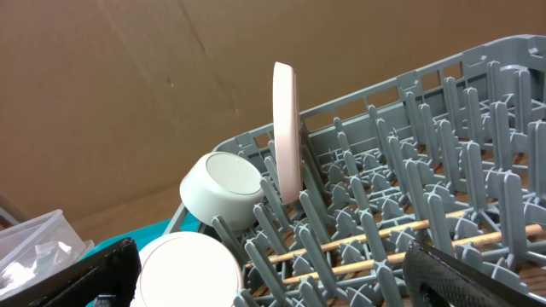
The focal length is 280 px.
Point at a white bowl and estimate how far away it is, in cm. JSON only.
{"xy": [220, 188], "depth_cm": 33.6}
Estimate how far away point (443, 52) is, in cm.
52.0
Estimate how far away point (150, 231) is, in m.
0.53
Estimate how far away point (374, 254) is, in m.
0.24
